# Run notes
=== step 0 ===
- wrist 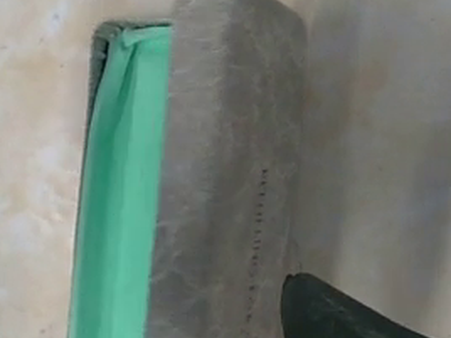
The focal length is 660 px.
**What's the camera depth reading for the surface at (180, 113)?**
16.6 cm

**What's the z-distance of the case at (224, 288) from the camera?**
17.4 cm

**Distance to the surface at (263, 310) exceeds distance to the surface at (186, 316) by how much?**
3.9 cm

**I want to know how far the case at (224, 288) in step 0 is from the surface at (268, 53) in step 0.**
6.5 cm

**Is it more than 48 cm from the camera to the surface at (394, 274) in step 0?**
Nope

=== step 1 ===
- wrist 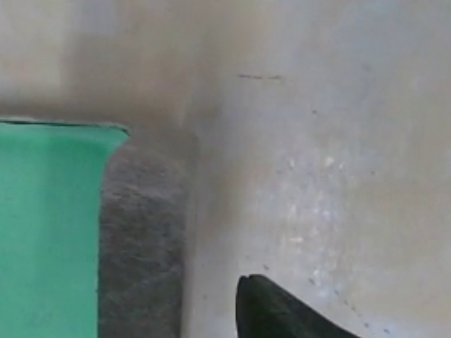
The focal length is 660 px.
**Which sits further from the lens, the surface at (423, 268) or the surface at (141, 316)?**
The surface at (423, 268)

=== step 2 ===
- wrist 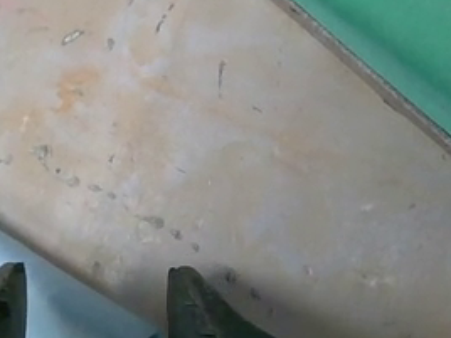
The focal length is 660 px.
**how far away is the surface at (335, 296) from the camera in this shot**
14.0 cm

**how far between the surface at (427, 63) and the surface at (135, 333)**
8.4 cm

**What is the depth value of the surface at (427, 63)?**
13.8 cm

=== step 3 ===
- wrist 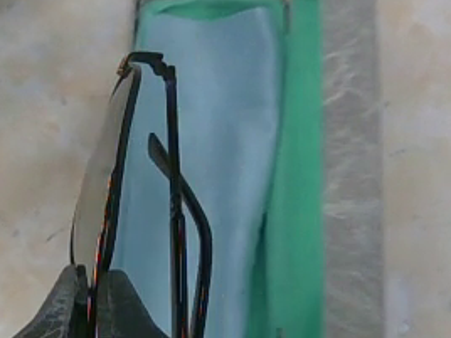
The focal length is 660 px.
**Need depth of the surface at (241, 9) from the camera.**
28.5 cm

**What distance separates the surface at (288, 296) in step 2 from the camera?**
14.4 cm

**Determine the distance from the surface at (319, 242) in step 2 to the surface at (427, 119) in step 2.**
3.5 cm

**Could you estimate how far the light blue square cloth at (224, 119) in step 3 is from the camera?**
26.0 cm

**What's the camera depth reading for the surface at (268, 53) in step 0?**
18.6 cm

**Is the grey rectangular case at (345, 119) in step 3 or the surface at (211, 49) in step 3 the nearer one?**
The grey rectangular case at (345, 119) in step 3

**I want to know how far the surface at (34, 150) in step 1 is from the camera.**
20.1 cm

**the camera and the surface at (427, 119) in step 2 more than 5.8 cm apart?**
Yep

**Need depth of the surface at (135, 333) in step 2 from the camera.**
14.9 cm

